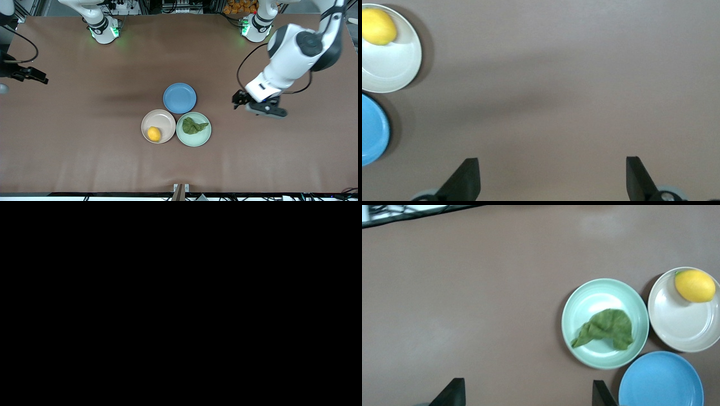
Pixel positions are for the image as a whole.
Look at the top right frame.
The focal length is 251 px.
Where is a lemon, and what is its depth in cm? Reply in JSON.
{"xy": [377, 25], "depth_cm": 50.1}
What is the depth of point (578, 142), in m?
0.61
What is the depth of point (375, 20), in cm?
50.0
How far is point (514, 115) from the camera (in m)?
0.60
